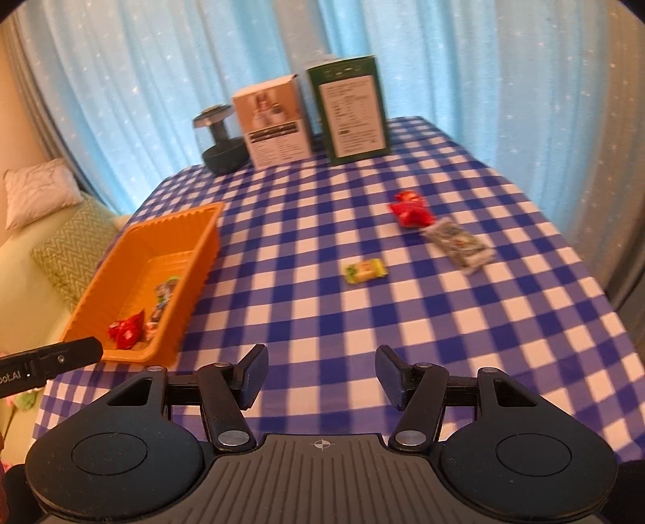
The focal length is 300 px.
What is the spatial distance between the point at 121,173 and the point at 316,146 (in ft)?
3.533

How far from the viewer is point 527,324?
24.8cm

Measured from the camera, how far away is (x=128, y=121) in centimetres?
92.5

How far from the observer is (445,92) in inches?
27.36

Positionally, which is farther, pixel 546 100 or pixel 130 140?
pixel 130 140

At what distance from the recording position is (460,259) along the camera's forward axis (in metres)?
0.311

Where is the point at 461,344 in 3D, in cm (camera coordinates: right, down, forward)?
(13.1, 6.1, 25.7)

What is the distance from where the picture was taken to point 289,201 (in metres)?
0.502

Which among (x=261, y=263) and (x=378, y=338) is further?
(x=261, y=263)

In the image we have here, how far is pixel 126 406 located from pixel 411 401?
2.91 inches

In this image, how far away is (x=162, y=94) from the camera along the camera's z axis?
82.8 centimetres

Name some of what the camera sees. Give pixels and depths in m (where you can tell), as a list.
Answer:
- small yellow-green candy [365,271]: 0.337 m
- red packet [411,212]: 0.363 m
- clear grey packet [460,244]
- orange tray [202,250]: 0.381 m

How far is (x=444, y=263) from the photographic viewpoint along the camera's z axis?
33.1 centimetres

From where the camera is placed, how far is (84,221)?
1.027 meters

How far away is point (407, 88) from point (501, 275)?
0.645 m

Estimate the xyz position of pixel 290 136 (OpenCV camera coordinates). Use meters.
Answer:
(-0.067, -0.306, 0.595)

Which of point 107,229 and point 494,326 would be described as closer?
point 494,326

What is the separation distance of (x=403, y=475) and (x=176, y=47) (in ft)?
3.704
